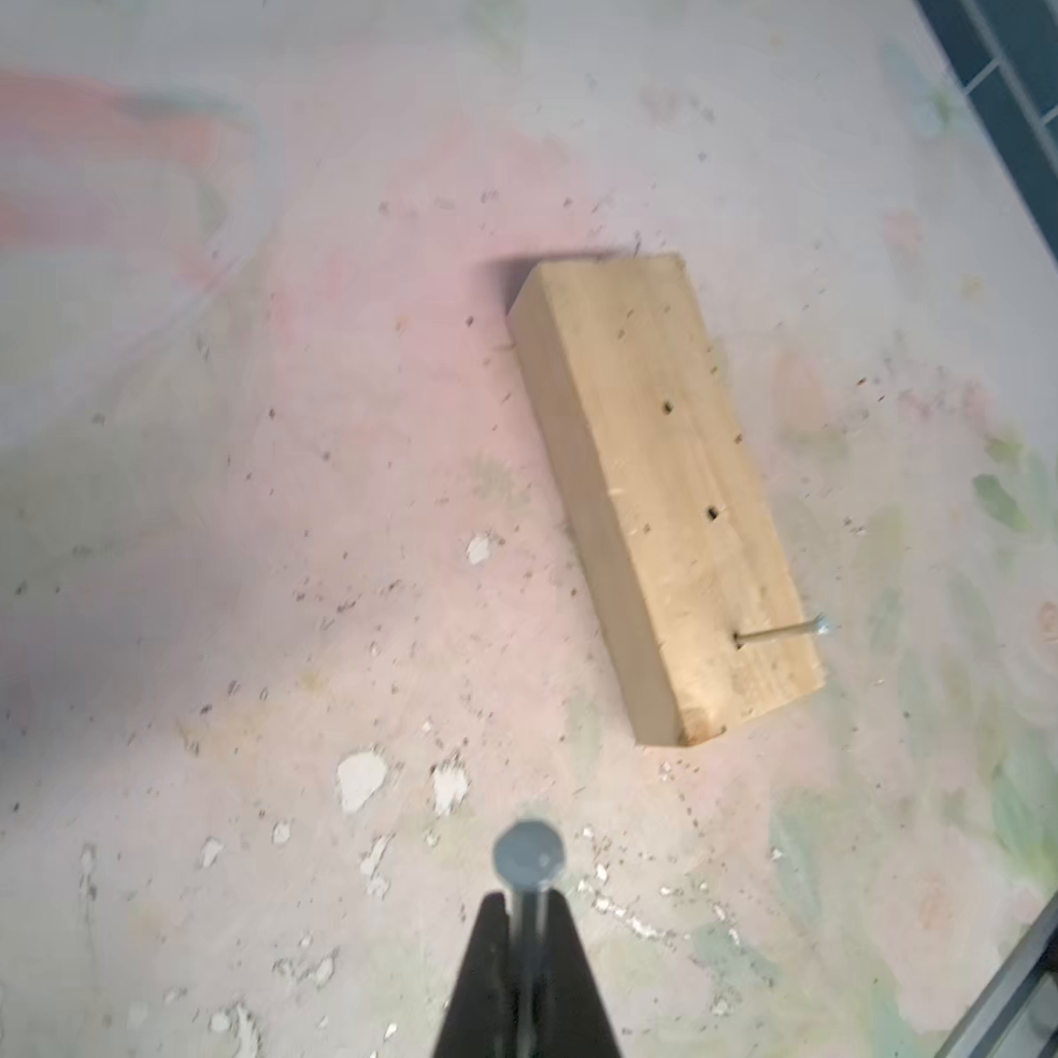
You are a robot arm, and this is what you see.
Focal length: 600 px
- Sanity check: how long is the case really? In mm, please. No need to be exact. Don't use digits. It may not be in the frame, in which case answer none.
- none
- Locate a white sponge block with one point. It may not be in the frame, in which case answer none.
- none
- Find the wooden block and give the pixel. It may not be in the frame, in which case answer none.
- (666, 487)
